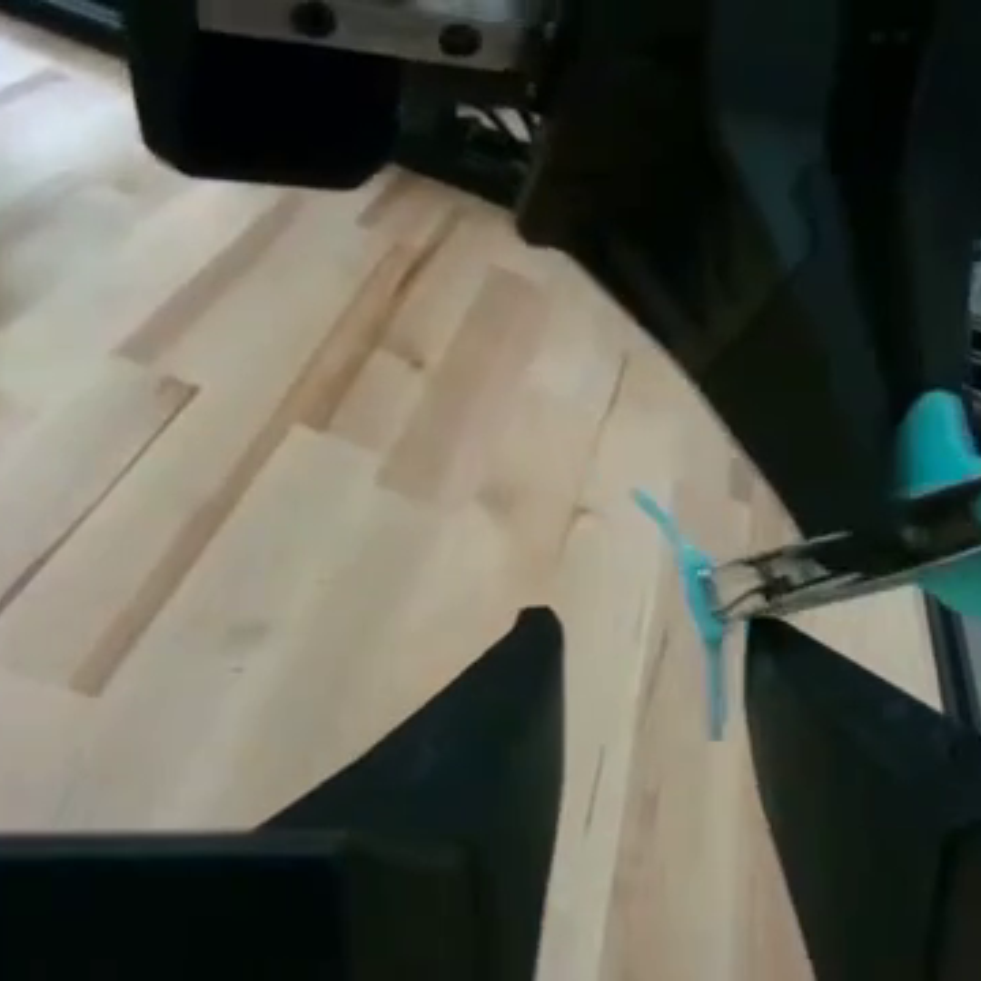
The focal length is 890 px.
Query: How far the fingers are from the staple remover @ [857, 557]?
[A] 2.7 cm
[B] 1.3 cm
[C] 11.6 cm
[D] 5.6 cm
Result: A
